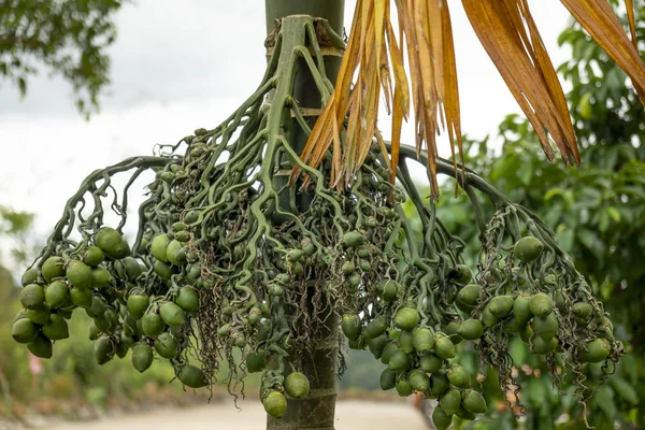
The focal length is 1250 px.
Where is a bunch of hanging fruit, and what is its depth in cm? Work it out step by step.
Position in the image: (304, 267)
Endpoints: (51, 237), (601, 305)
Apparent span = √((601 − 51)² + (305 − 237)²) = 554 px
Real span ≈ 82.0 cm
Distance = focal length × real span / apparent span = 1250 × 82.0 / 554 = 185.0 cm
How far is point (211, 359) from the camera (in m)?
1.830
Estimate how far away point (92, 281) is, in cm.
185.8
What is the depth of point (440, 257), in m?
1.949
